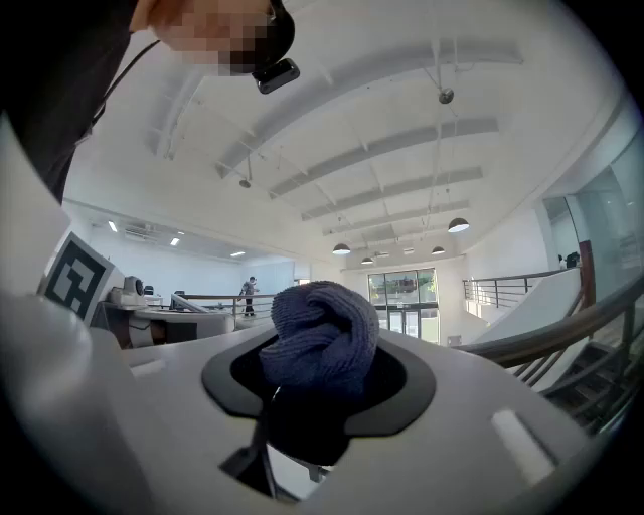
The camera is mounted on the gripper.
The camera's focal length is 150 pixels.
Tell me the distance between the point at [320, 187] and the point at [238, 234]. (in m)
1.814 m.
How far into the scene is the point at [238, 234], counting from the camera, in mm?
2599 mm.
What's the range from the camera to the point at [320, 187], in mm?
2862 mm.
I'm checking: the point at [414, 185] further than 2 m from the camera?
Yep.
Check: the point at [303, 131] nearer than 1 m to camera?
Nope.
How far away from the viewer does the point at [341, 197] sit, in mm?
3263 mm.
